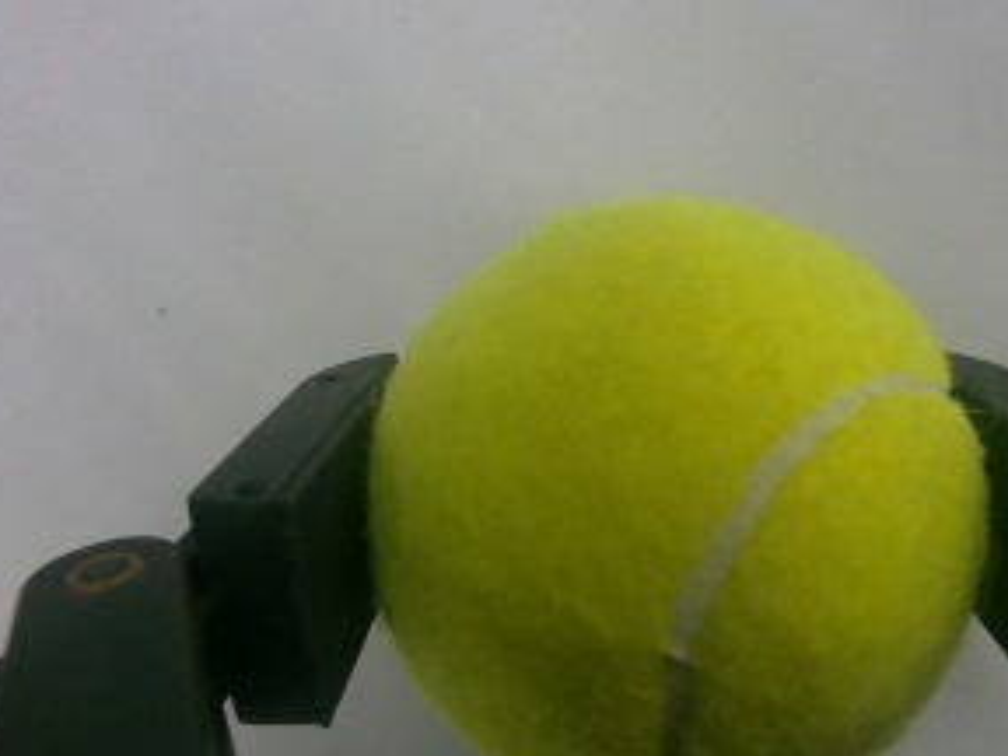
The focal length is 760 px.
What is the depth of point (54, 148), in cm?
12.0
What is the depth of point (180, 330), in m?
0.121
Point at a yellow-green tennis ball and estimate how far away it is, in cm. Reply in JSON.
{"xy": [680, 484], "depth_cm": 6.1}
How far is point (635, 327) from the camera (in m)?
0.065
